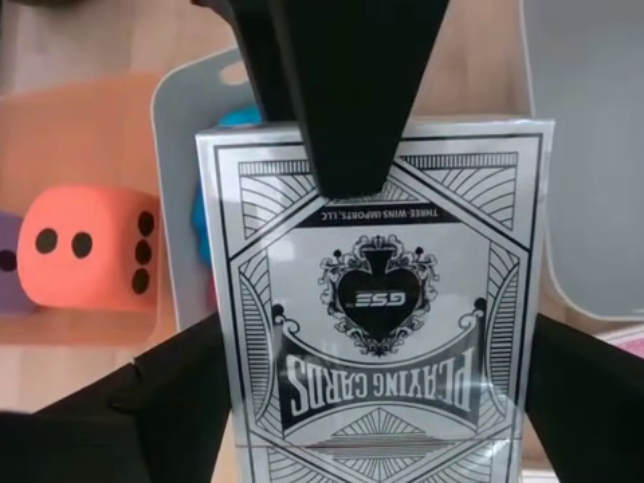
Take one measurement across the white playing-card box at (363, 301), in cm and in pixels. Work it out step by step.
True span ≈ 6.4 cm
Endpoints: (219, 301), (535, 301)
Span in the image = 535 - 219 = 316 px
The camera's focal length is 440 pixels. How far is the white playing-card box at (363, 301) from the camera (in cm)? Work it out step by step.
Distance from the camera = focal length × true span / span in the image = 440 × 6.4 / 316 = 8.9 cm
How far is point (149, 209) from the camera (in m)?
0.287
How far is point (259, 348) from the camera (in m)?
0.091
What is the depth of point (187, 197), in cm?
27.5
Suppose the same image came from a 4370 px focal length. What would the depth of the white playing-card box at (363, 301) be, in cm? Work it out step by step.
Distance from the camera = focal length × true span / span in the image = 4370 × 6.4 / 316 = 88.5 cm
